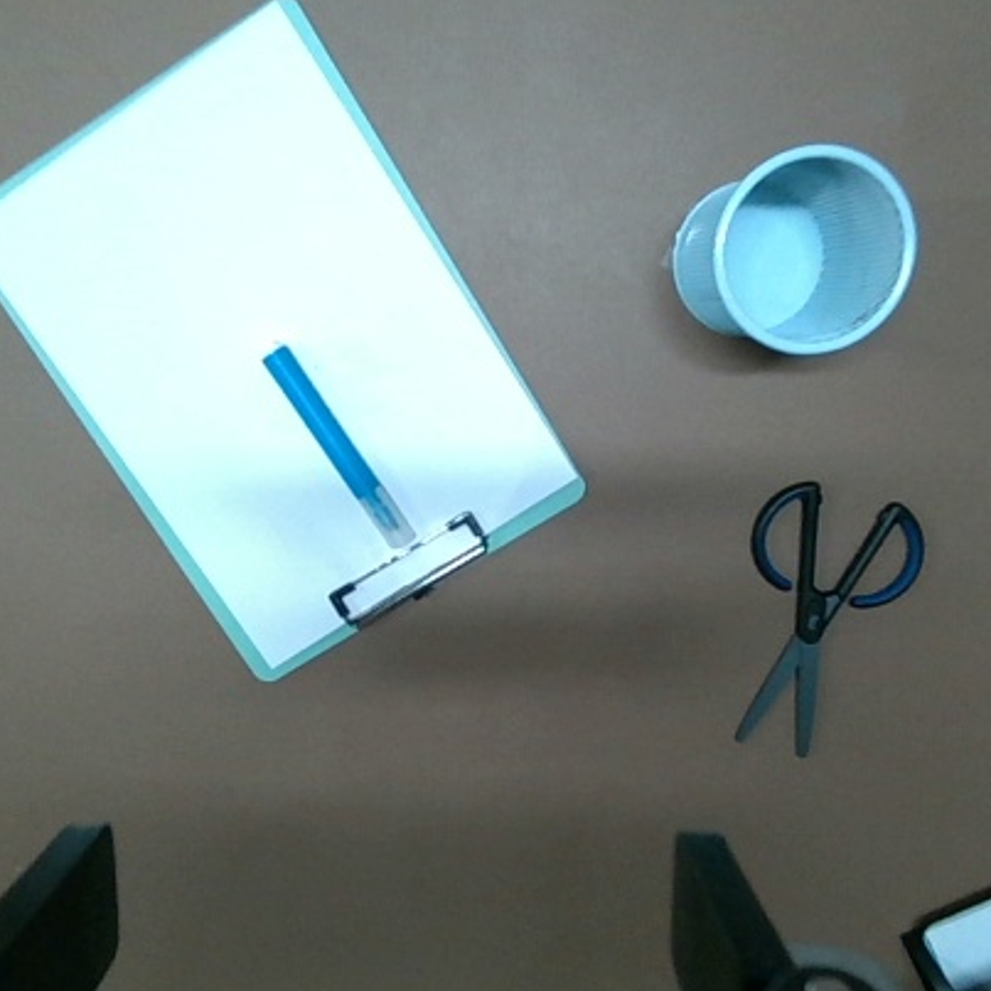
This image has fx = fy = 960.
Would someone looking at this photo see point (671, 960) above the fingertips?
no
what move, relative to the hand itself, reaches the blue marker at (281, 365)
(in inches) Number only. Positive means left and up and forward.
+3.3, +3.8, +14.3
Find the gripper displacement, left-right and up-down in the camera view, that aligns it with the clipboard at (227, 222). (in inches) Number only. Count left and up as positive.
+4.5, +6.8
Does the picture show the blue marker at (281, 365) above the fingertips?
yes
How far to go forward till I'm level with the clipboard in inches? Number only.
14.6
